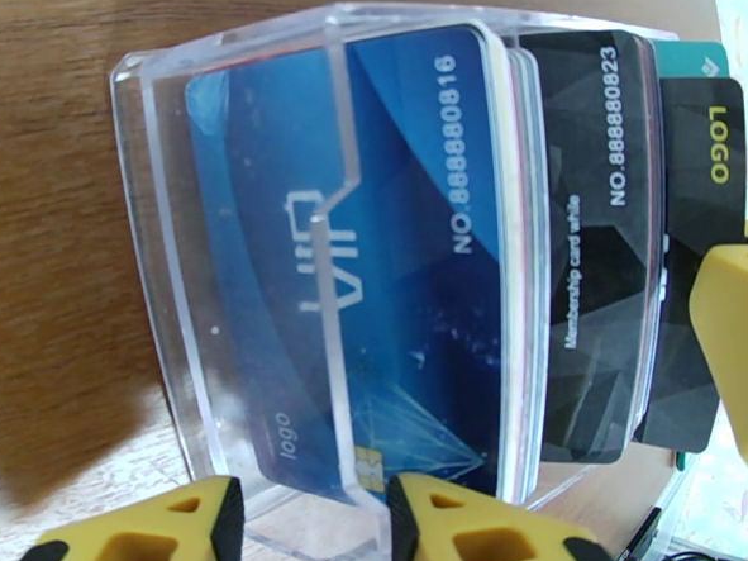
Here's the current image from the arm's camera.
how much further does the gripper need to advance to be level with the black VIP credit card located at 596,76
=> 2.2cm
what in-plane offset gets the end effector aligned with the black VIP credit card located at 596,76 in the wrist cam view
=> 4.3cm to the right, 7.1cm up
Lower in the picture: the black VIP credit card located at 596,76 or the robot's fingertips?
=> the robot's fingertips
